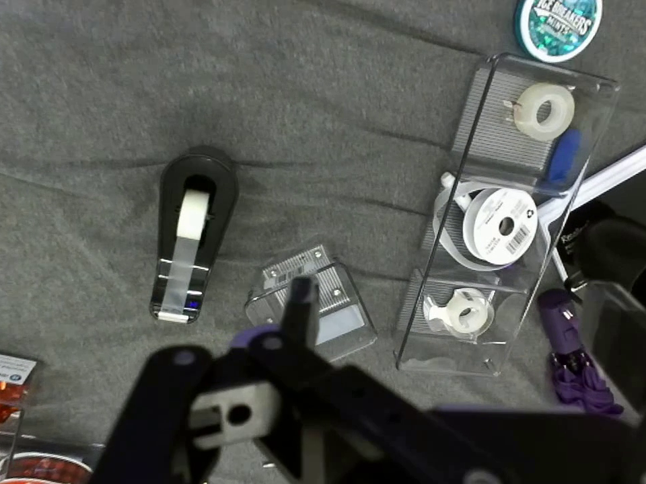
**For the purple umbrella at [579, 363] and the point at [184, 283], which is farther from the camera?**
purple umbrella at [579, 363]

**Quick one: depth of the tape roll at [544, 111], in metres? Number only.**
0.491

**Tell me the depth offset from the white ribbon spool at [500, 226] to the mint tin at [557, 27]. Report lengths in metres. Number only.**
-0.079

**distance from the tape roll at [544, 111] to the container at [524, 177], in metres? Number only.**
0.071

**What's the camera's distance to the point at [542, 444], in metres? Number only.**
0.084

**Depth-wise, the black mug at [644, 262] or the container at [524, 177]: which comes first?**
black mug

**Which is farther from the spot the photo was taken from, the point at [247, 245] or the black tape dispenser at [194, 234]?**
point at [247, 245]

